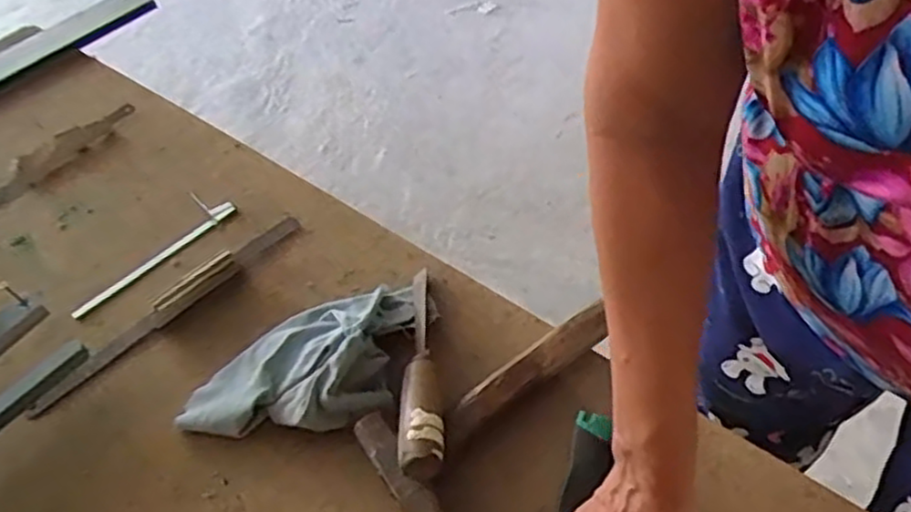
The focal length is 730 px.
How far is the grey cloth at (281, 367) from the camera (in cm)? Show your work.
Edges: (188, 400), (413, 324)
Actual span across the line of sight ≈ 21.2 cm
Span in pixels = √((413 − 188)² + (400 − 324)²) = 237 px
Distance = focal length × actual span / span in pixels = 730 × 21.2 / 237 = 65.3 cm
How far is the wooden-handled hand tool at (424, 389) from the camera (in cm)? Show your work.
Edges: (421, 269), (421, 482)
Actual span across the line of sight ≈ 18.7 cm
Span in pixels = 482 − 269 = 213 px
Distance = focal length × actual span / span in pixels = 730 × 18.7 / 213 = 64.1 cm
